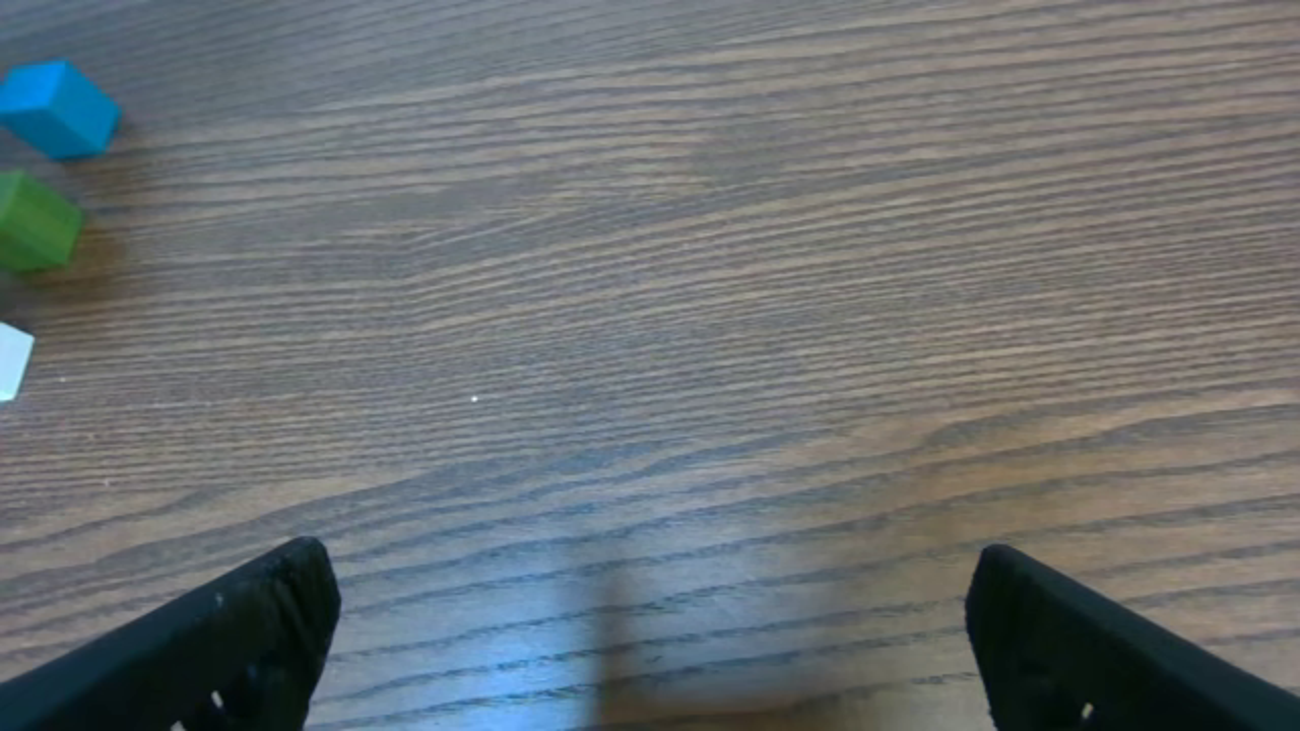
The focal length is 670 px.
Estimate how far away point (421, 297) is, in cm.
23.3
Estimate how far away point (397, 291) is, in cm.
23.5
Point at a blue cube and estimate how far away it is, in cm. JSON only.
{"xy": [59, 106], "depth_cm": 27.5}
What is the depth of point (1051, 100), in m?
0.23
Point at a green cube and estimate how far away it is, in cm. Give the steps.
Position in the image: (31, 220)
Edge pixels: (41, 183), (41, 269)
Apparent size = 269 - 183 = 86 px
Physical size: about 3.3 cm
Depth = focal length * physical size / apparent size = 670 * 3.3 / 86 = 25.7 cm
